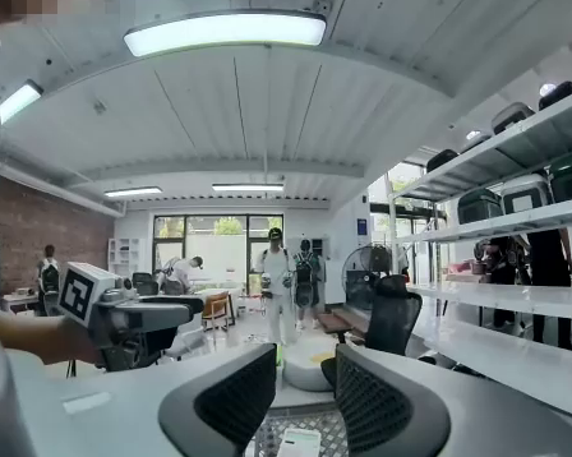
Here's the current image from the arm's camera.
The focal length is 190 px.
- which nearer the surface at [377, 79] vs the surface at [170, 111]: The surface at [377, 79].
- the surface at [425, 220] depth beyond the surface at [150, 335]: 542 centimeters.
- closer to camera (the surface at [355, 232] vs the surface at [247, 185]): The surface at [247, 185].
